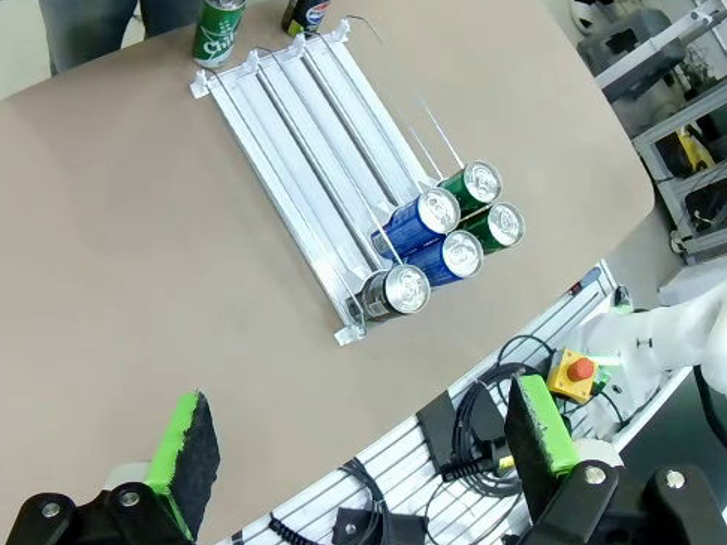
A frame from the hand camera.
Along the camera's viewing axis, the point at 412,119 is 76.2 cm out.
Of the pair the point at 3,382 and the point at 629,187, the one farther out is the point at 629,187.
Along the camera's viewing axis, the point at 314,310 is 65.5 cm out.
A string stretched from the point at 718,387 to the point at 3,382 would measure 93.3 cm.
